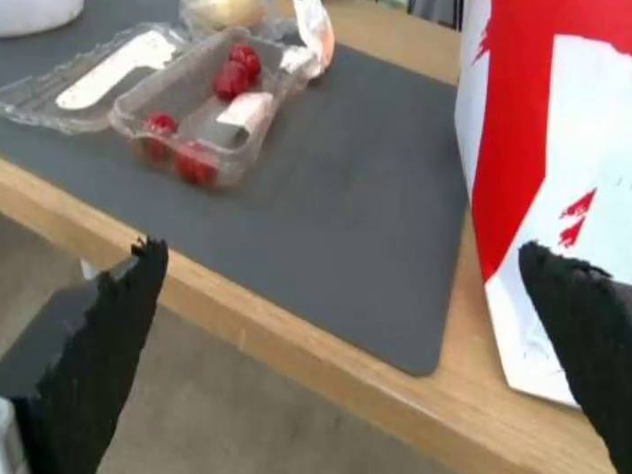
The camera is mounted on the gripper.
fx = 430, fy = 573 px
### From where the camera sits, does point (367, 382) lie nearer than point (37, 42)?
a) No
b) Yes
b) Yes

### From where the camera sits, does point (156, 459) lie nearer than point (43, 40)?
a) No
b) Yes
a) No

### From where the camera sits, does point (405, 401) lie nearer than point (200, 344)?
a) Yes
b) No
a) Yes

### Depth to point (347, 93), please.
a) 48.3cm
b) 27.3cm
a) 48.3cm

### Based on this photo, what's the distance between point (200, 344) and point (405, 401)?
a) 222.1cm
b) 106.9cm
b) 106.9cm

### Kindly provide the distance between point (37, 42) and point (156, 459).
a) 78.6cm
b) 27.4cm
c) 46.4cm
a) 78.6cm

